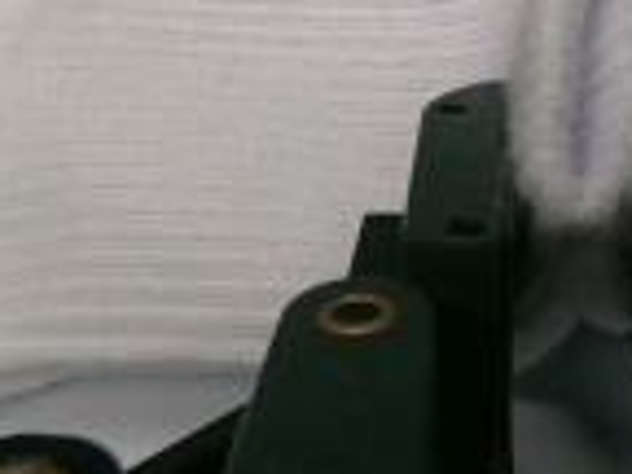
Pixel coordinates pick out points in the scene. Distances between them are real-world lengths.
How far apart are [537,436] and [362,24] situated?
0.060 m

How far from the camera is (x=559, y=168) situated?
0.090 m

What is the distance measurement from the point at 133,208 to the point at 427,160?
0.156ft

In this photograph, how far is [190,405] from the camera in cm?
10.9

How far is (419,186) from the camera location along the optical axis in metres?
0.080

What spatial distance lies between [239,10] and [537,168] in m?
0.066

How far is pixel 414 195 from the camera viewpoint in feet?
0.261

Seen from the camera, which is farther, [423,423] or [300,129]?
[300,129]

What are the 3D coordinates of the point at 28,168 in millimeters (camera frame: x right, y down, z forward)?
(-36, -9, 130)

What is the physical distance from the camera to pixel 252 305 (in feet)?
0.354

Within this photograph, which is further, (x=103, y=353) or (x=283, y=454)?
(x=103, y=353)

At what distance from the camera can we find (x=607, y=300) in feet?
0.293

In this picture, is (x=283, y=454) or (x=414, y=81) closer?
(x=283, y=454)

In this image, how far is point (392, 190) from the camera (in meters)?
0.112

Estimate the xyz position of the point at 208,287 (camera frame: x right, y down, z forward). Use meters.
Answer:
(-0.011, 0.005, 0.111)

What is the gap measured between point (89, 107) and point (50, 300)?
0.101 feet

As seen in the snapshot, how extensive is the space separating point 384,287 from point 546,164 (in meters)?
0.026

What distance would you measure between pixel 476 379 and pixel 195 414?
0.042m

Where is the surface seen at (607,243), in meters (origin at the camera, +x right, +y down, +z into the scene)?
(0.027, 0.001, 0.087)

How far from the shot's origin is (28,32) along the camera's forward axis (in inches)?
5.94

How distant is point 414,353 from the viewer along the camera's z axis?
0.216ft
